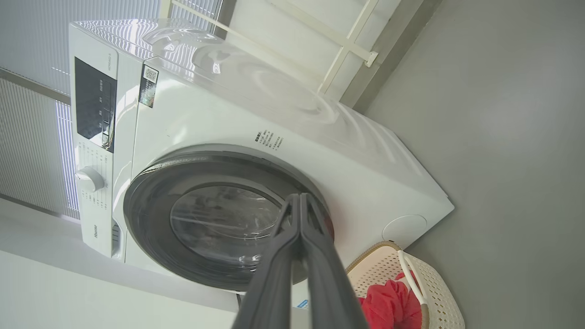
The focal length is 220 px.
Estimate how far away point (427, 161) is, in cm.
68.7
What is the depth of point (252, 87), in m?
0.49
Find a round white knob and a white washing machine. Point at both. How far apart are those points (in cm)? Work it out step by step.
Round white knob: pixel (90, 181), depth ≈ 44.9 cm
White washing machine: pixel (208, 137), depth ≈ 40.7 cm
Offset across the image ≈ 27.3 cm
Depth offset = 44.9 - 40.7 = 4.2 cm
Straight-line distance = √(offset across the image² + depth offset²) = √(27.3² + 4.2²) = 27.6 cm
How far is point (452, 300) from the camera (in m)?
0.44
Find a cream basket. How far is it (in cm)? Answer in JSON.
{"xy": [385, 261], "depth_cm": 53.6}
